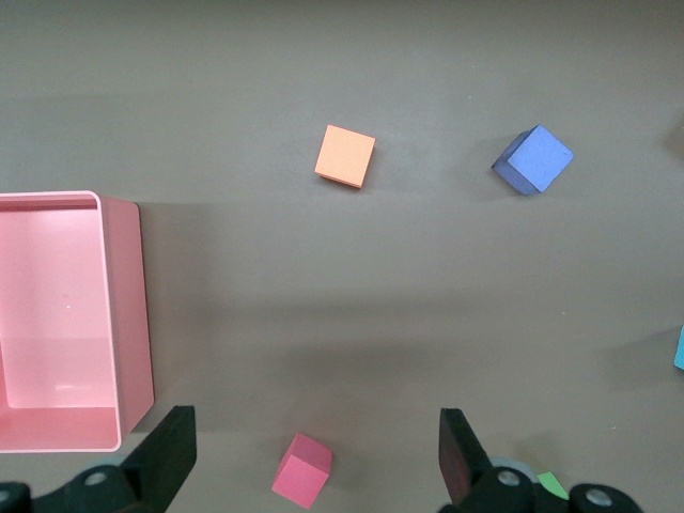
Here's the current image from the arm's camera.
The photo places the point at <353, 86> at a depth of fifty-five centimetres.
The distance between the camera and the point at <496, 128> comes out to fifty-five centimetres.
The z-distance from the camera to the point at <494, 91> is fifty-five centimetres.
The vector from the point at <353, 86> to the point at <382, 170> has a length of twelve centimetres.
The camera sees the point at <478, 28> at a depth of fifty-four centimetres.
The 3D distance between the point at <544, 467> and the point at <494, 91> comes to fifty-four centimetres.
The point at <544, 467> sits sixty centimetres from the camera.
